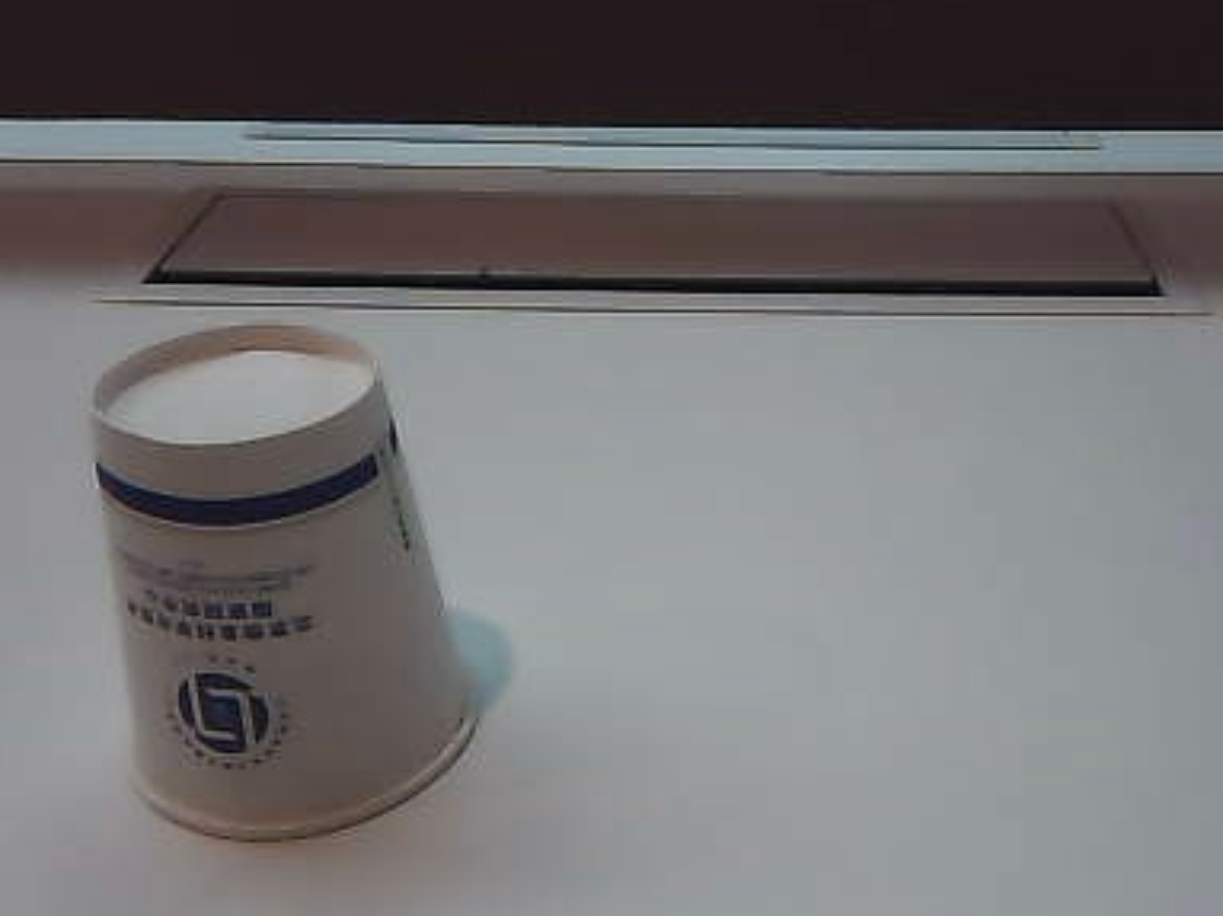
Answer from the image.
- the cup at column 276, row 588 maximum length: 10.7 cm.
